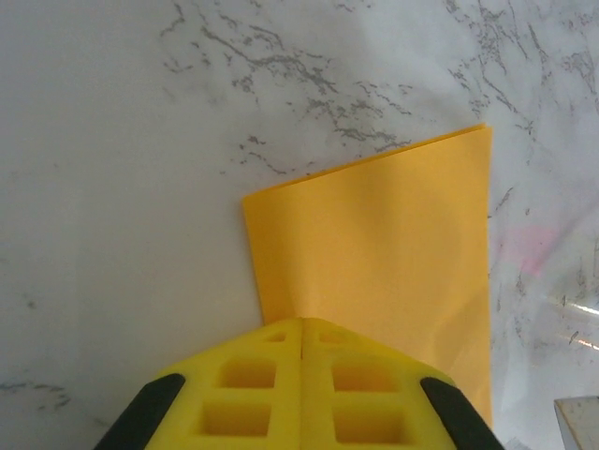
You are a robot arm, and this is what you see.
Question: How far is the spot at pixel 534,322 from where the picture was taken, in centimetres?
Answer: ~18.8 centimetres

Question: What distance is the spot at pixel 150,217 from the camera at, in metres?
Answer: ~0.068 metres

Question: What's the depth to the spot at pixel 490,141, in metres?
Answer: ~0.132 metres

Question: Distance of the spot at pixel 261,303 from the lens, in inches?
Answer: ~3.4 inches

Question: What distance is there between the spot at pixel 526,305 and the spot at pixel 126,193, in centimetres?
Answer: ~18.7 centimetres

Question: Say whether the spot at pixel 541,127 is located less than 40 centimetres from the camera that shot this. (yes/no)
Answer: Yes

